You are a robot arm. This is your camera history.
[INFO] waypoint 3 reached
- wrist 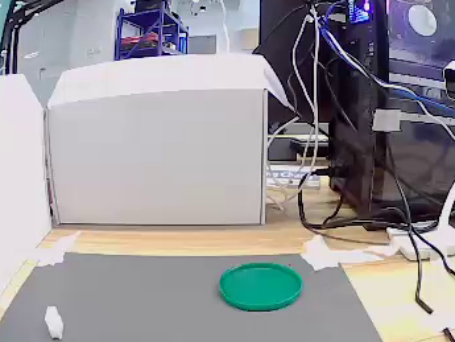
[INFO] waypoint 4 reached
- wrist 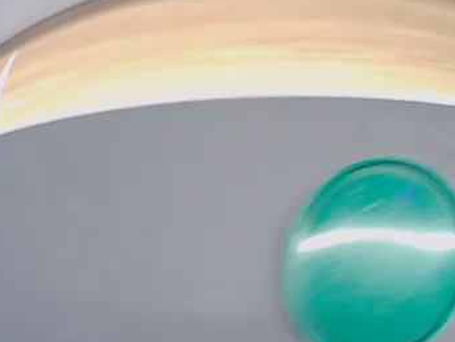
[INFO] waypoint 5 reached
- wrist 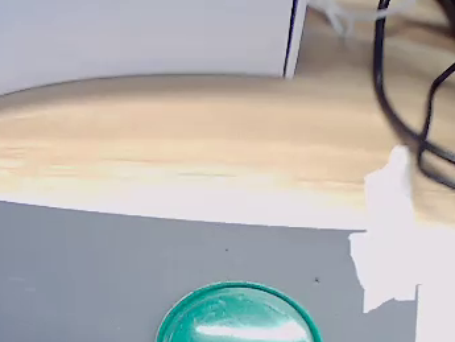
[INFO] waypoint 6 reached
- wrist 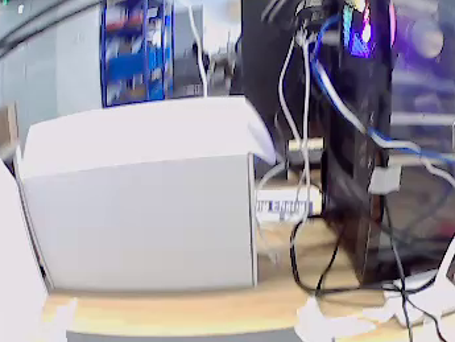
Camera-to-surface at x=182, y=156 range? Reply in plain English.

Approximately 43.9 cm.

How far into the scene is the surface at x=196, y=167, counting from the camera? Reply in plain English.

Maybe 44.4 cm.

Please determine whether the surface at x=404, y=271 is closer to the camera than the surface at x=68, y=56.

yes

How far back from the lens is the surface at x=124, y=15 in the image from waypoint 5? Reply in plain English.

It's 18.1 cm away.

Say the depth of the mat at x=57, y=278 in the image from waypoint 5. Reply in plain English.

The depth is 19.0 cm.

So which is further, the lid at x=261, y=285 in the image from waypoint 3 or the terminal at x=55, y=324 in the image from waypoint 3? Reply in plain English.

That's the lid.

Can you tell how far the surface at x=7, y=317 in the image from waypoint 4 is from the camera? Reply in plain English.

It's roughly 16.4 cm from the lens.

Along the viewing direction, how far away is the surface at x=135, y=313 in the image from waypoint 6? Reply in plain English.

Roughly 46.6 cm.

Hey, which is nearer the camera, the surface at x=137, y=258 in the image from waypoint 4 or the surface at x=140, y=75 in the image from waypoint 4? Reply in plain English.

The surface at x=137, y=258 in the image from waypoint 4, by the look of it.

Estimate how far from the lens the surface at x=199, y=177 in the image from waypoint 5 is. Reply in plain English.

The depth is 20.9 cm.

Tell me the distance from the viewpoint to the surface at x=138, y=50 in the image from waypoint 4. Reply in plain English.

Its depth is about 19.3 cm.

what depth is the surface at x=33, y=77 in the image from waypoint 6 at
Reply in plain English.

The depth is 358.8 cm.

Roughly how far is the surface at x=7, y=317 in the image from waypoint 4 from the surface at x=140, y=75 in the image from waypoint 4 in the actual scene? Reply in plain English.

Somewhere around 17.4 cm.

